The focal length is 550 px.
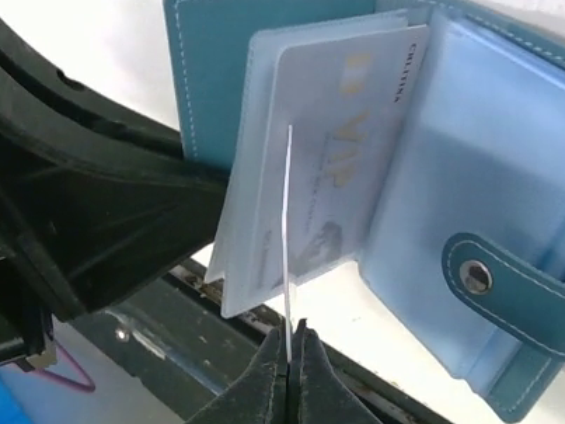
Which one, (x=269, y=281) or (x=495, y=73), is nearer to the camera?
(x=495, y=73)

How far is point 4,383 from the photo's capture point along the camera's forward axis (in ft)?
2.507

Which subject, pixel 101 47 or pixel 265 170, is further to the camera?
pixel 101 47

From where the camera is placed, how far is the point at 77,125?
16.3cm

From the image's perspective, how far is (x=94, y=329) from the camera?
1.471 feet

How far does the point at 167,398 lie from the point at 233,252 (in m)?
0.277

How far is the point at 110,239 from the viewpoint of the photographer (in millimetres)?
189

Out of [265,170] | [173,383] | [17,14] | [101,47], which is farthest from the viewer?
[173,383]

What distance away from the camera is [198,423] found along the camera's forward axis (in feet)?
0.273

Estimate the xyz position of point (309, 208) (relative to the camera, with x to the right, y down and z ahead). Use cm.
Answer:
(0.8, -0.1, 17.0)

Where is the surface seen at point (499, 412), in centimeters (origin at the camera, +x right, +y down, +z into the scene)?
(6.6, 6.0, 15.7)

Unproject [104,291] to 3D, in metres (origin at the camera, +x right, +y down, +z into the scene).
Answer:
(-0.063, 0.028, 0.197)

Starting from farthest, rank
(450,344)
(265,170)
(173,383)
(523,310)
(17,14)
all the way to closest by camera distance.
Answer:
(173,383)
(17,14)
(450,344)
(265,170)
(523,310)

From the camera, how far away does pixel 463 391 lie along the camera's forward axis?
20.8cm

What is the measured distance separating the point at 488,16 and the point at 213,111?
0.084 metres

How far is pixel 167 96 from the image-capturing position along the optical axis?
0.266 metres

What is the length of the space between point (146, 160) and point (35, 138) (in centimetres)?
3.8

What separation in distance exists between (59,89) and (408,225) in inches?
4.50

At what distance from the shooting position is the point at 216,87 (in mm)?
171

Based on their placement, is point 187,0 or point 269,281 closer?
point 187,0

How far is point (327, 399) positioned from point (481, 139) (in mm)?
92

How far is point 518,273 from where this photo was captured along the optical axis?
0.129m

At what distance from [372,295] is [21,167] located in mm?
136
